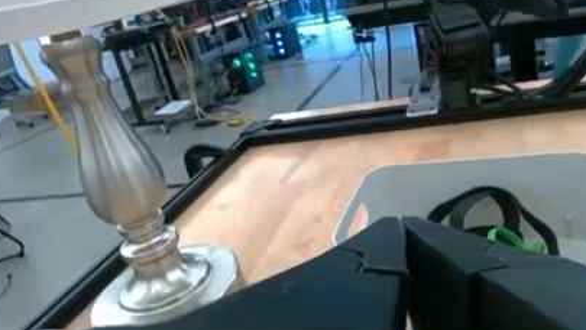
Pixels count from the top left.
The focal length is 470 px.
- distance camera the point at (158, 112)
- 418.3 centimeters
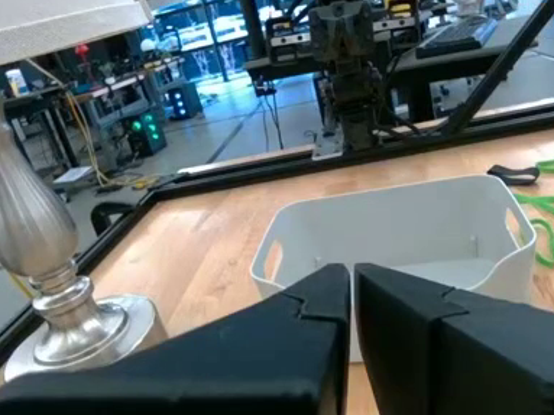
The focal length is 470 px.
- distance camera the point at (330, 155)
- 76.0 centimeters
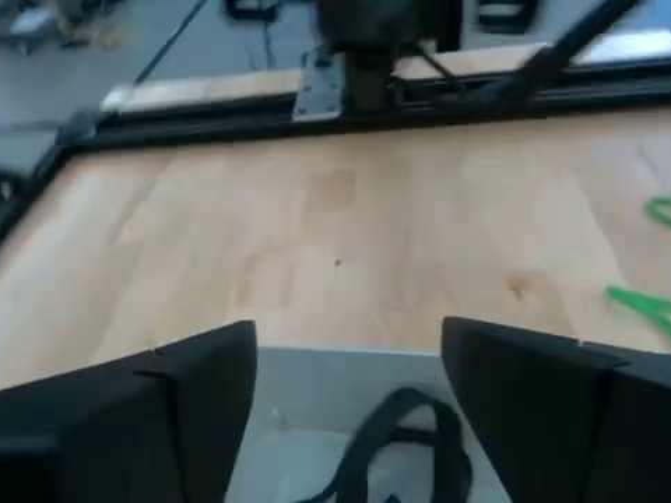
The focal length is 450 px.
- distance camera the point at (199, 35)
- 293.6 centimeters
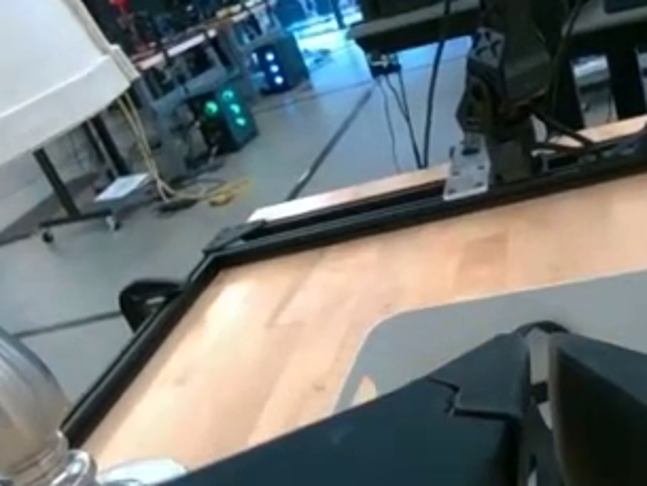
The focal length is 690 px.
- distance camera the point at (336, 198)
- 88.5 centimeters
